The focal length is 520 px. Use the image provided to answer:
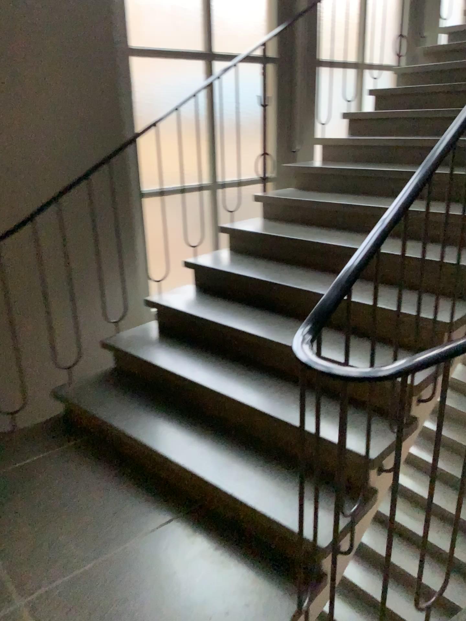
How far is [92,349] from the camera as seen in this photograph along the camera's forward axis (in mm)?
3215

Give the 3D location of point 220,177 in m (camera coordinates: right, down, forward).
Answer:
(-0.08, -0.89, 3.63)

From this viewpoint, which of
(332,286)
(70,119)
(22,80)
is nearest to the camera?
(332,286)

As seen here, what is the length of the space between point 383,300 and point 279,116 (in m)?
2.38

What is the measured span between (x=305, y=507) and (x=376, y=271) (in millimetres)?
1012

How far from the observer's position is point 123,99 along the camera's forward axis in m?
2.95

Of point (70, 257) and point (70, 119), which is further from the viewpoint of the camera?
point (70, 257)

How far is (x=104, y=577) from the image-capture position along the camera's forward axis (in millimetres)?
1681

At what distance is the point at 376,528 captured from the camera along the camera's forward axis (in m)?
1.76

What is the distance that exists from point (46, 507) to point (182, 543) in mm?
578

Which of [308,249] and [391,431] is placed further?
[308,249]

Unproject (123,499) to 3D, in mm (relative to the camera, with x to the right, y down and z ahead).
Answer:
(-427, 774, 2041)

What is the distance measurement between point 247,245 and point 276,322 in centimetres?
76

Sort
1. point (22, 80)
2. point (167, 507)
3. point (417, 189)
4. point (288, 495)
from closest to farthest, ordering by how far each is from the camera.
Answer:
1. point (417, 189)
2. point (288, 495)
3. point (167, 507)
4. point (22, 80)

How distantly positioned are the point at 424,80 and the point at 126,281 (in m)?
2.84

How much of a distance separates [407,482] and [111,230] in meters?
2.24

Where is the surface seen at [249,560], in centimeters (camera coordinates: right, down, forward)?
(6, 86, 174)

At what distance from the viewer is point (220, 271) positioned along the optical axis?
292cm

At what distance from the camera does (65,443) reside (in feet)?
7.93

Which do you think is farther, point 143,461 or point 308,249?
point 308,249

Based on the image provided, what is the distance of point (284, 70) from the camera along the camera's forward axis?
3.88 m

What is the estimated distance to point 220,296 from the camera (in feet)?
9.71

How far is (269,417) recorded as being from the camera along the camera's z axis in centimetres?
203
